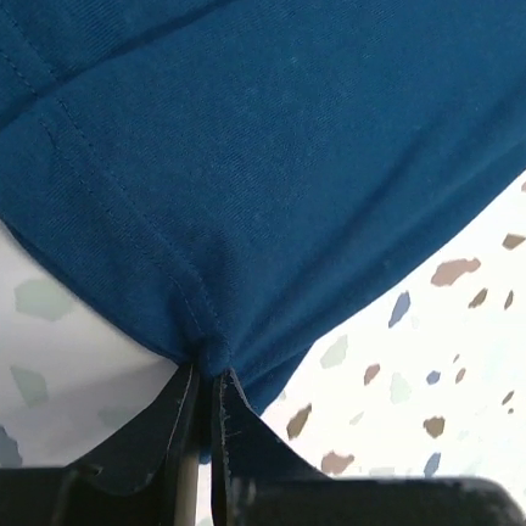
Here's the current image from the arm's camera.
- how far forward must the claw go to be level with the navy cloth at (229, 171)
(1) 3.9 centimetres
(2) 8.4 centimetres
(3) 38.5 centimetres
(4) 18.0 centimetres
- (1)
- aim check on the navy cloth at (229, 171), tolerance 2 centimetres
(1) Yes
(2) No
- (2)
